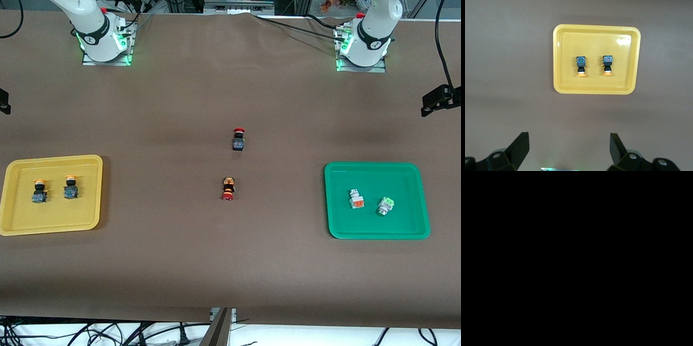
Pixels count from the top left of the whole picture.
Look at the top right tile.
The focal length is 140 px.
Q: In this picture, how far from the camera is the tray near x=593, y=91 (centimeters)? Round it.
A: 57 cm
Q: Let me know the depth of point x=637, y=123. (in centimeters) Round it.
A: 63 cm
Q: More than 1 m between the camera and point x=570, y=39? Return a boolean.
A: false
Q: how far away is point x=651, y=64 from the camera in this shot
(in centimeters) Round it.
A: 57 cm
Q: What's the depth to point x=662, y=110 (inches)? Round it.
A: 24 in
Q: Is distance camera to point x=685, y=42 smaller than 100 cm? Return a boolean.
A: true
